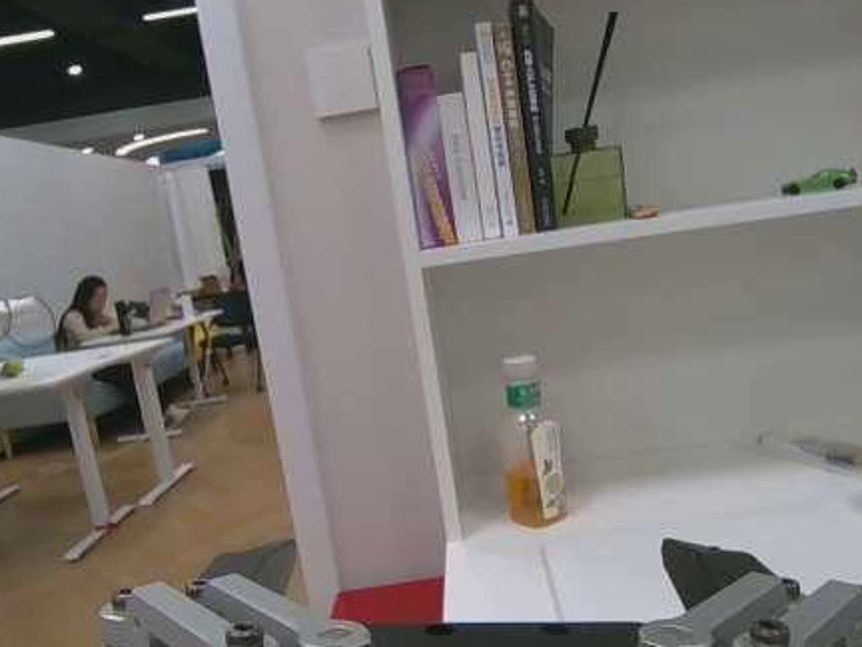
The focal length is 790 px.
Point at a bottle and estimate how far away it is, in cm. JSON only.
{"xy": [527, 438], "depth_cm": 92.6}
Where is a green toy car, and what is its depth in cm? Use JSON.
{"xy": [829, 178], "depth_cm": 92.1}
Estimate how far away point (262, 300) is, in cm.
112.1
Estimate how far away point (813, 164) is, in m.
1.072
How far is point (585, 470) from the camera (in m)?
1.126
